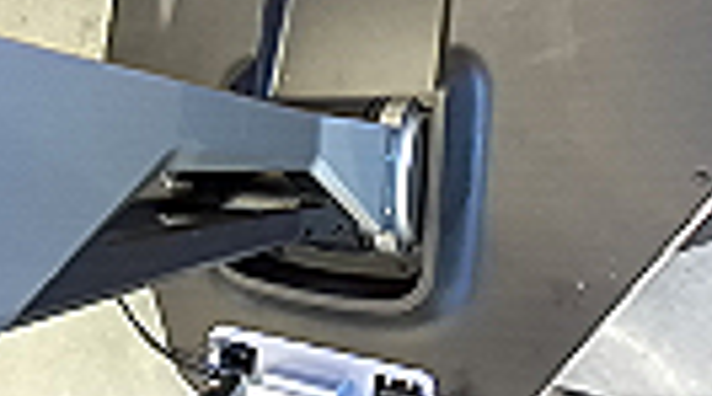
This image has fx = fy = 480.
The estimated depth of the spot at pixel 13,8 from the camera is 39.0 inches.
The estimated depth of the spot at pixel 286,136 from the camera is 9.8 inches.
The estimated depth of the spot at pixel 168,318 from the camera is 20.1 inches.
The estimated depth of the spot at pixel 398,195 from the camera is 13.2 inches.
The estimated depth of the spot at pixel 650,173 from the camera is 13.7 inches.
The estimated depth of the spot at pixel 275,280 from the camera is 17.1 inches.
